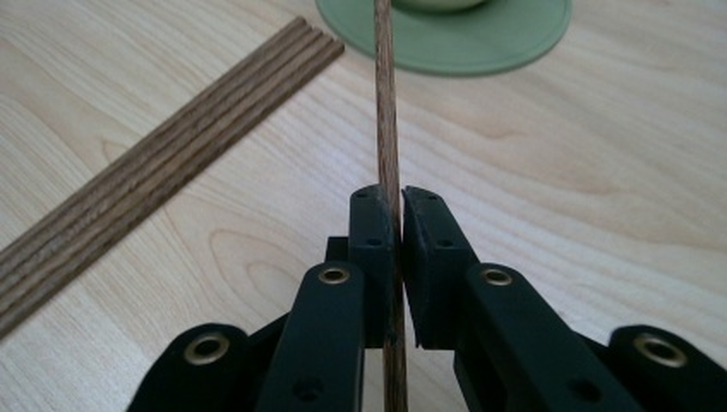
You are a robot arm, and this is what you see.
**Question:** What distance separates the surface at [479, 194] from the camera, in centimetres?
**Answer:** 16.5 cm

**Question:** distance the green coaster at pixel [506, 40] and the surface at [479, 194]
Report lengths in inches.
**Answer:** 4.1 in

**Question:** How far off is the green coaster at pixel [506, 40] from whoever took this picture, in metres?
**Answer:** 0.209 m

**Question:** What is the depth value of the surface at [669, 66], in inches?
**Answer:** 8.2 in

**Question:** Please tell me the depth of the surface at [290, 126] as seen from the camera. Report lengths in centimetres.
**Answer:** 18.1 cm

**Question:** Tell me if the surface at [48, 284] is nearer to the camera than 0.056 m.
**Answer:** No

